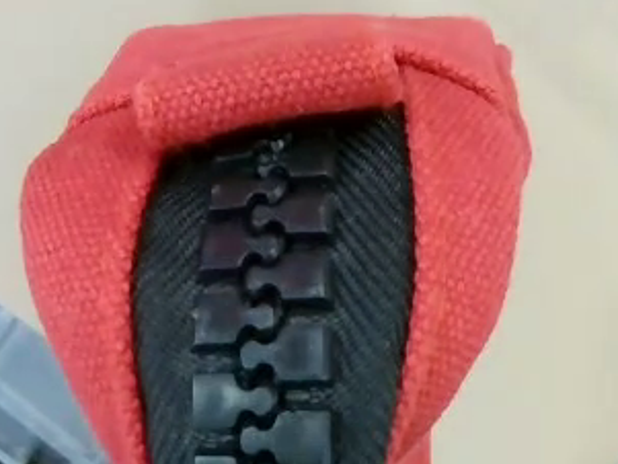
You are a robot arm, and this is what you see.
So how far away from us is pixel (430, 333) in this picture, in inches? 3.0 in.
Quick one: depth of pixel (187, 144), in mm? 84 mm.
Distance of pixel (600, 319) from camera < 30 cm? No.
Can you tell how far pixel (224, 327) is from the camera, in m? 0.068 m.
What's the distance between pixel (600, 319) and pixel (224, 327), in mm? 439 mm.
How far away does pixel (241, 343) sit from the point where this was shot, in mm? 69 mm.
